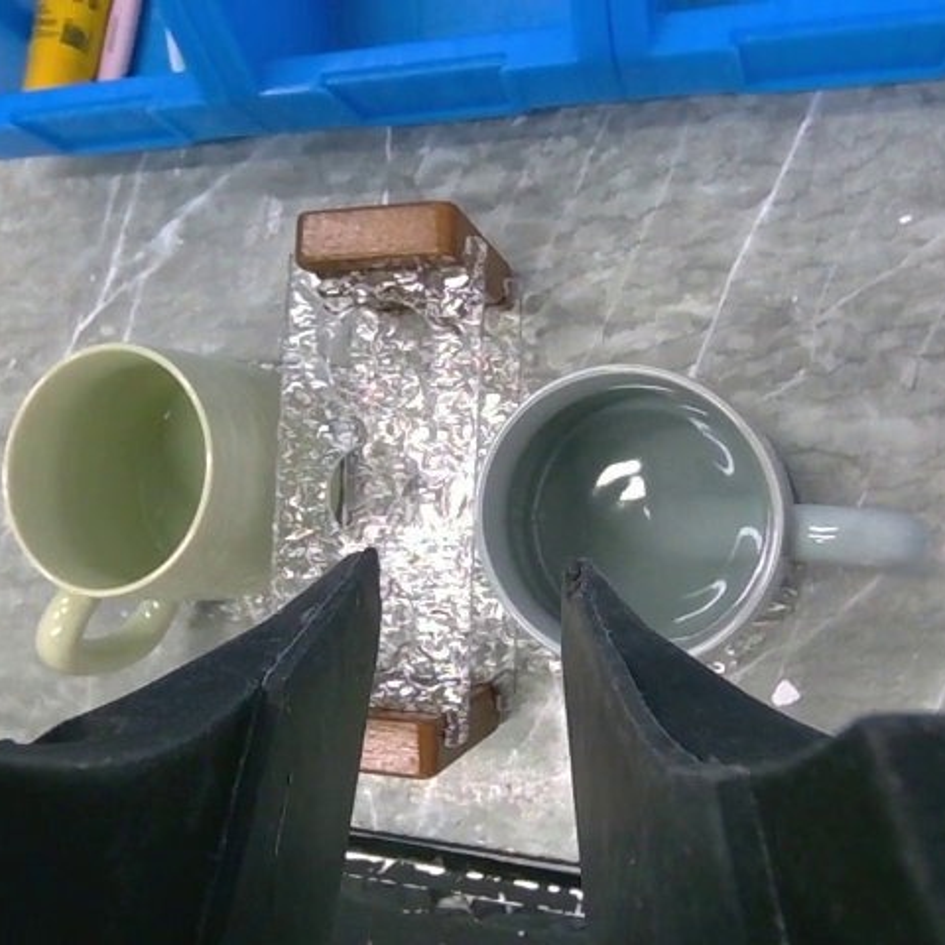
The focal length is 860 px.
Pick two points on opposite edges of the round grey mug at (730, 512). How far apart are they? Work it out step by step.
Actual size ~ 12.7 cm
Opposite edges: (477, 502), (917, 521)
Size in pixels = sqrt((917 - 477)**2 + (521 - 502)**2) = 440 px
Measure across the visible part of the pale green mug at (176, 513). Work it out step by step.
Actual size ~ 9.7 cm
Opposite edges: (6, 505), (270, 518)
Size in pixels = sqrt((270 - 6)**2 + (518 - 505)**2) = 264 px
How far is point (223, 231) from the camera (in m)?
0.400
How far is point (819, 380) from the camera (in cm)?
32.1
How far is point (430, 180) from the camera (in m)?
0.372
